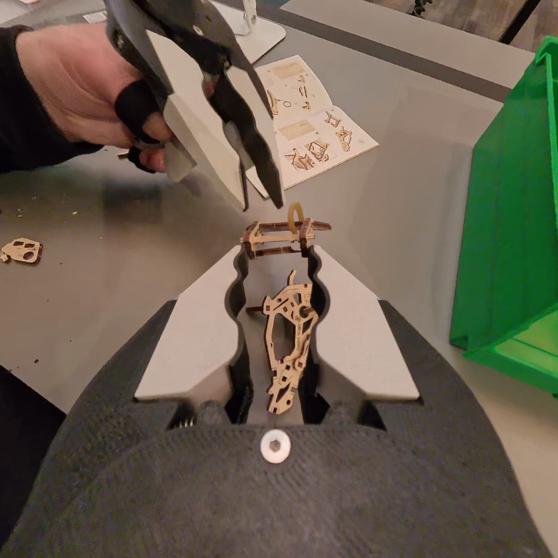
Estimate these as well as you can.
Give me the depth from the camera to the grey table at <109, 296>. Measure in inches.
8.1 inches.

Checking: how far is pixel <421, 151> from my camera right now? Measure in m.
0.301 meters.

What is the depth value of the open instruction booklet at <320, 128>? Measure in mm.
305 millimeters.

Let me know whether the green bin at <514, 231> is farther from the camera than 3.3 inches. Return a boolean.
True

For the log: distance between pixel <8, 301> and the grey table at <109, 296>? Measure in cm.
7.5 centimeters.

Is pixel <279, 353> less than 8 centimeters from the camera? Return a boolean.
False

